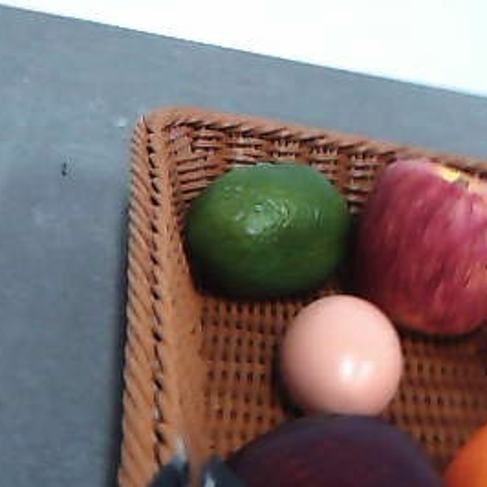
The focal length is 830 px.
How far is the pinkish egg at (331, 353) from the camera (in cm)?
29.2
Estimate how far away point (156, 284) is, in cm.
26.7
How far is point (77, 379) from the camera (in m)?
0.318
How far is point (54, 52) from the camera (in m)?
0.622
